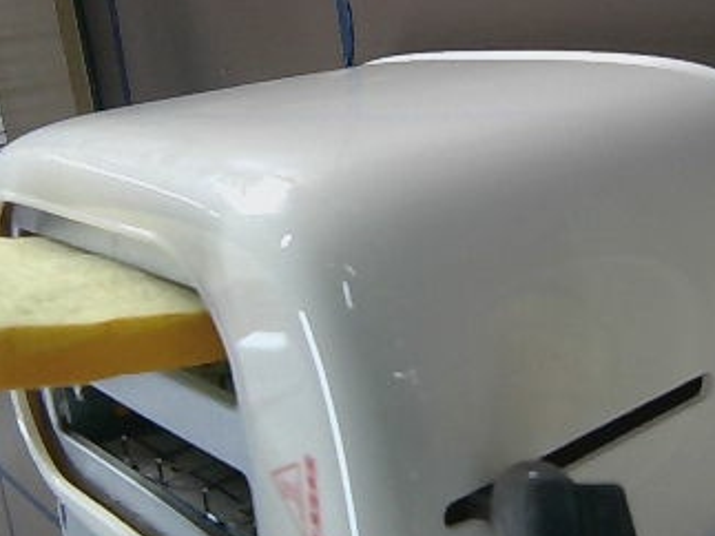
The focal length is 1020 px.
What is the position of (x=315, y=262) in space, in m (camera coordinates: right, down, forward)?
(-0.008, -0.001, 0.193)

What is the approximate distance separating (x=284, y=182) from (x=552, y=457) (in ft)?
0.254

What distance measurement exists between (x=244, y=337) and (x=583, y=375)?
68 millimetres

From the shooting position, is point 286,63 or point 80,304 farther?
point 286,63

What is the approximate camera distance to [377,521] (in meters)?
0.192

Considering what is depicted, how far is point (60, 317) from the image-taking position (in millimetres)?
227

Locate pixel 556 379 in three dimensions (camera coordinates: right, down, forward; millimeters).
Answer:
(40, 22, 204)

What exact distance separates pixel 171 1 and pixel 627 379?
42.0 cm

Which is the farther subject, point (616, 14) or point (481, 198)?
point (616, 14)

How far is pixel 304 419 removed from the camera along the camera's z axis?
0.199 metres

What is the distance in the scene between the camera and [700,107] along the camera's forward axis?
25.3 cm

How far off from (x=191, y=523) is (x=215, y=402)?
0.172 feet

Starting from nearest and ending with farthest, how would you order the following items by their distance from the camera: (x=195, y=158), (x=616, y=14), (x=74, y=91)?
(x=195, y=158)
(x=616, y=14)
(x=74, y=91)

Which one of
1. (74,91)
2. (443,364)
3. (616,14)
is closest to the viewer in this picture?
(443,364)

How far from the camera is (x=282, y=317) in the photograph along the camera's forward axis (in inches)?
7.79

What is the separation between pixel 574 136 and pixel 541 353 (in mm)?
57

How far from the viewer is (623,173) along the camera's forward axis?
0.738ft

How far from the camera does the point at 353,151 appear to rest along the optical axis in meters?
0.214

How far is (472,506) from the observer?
0.639ft

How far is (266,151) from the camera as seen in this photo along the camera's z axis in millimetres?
224

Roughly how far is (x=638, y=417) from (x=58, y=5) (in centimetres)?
53.6

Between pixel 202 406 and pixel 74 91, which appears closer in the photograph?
pixel 202 406

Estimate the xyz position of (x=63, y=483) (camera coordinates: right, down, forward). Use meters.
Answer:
(-0.090, 0.066, 0.343)
